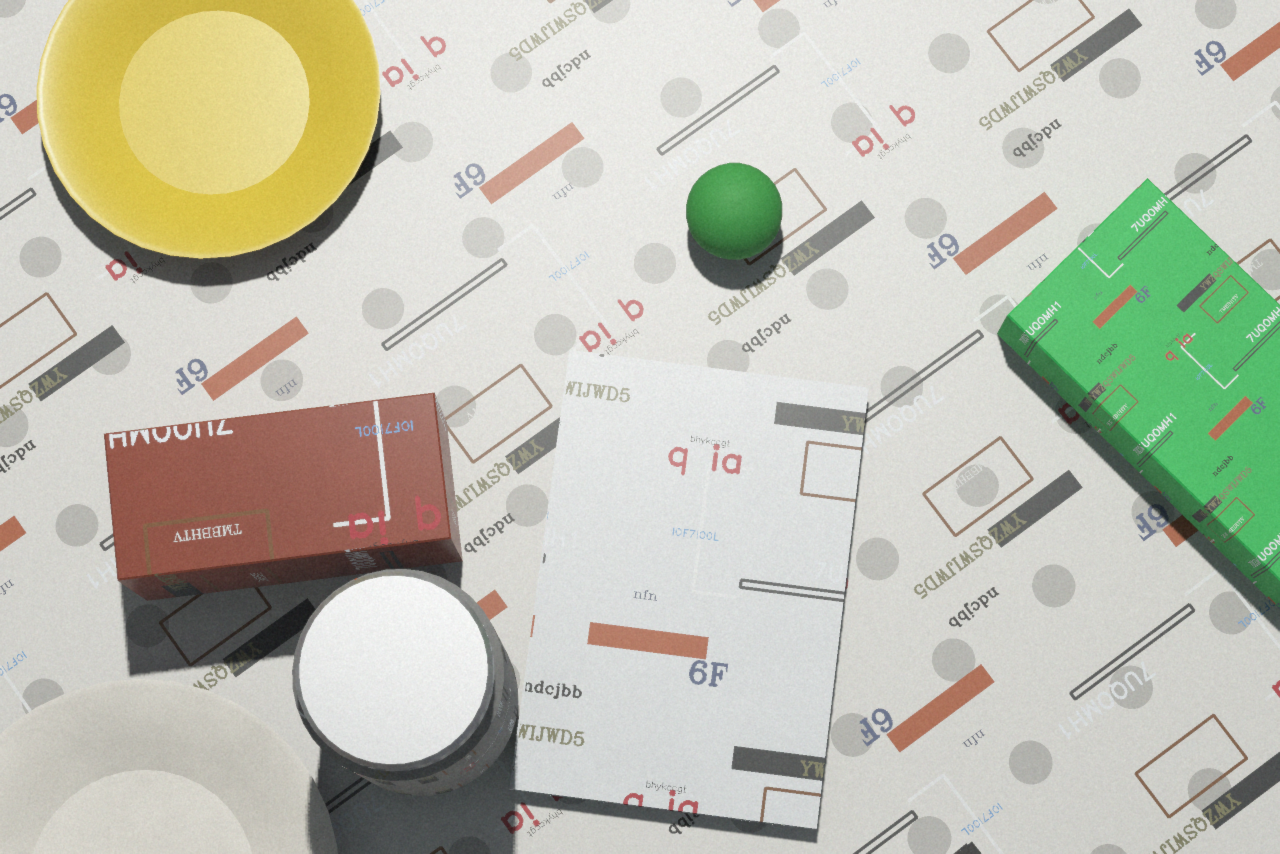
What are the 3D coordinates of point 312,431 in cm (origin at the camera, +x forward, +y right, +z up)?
(119.5, -13.7, -0.2)

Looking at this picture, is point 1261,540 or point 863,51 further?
point 863,51

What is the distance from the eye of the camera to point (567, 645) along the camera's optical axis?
1.238 metres

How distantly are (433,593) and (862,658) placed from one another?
0.226 m

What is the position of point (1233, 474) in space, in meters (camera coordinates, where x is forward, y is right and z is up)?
(1.222, 0.253, -0.020)

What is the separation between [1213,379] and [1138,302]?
0.151 feet

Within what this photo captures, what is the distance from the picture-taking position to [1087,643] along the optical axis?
124.9 centimetres

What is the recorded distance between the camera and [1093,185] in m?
1.285

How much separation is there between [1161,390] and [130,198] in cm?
46.1

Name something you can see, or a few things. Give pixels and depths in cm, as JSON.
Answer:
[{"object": "plate", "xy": [207, 116], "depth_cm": 129.0}, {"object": "book", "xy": [690, 590], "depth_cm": 124.2}]

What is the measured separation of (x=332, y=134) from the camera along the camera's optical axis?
1280 mm

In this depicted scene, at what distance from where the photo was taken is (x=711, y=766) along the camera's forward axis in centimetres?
122.9

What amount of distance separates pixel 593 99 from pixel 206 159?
176 millimetres

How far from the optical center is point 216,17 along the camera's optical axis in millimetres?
1298

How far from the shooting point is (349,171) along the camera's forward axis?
126.7 centimetres

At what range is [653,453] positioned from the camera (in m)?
1.253
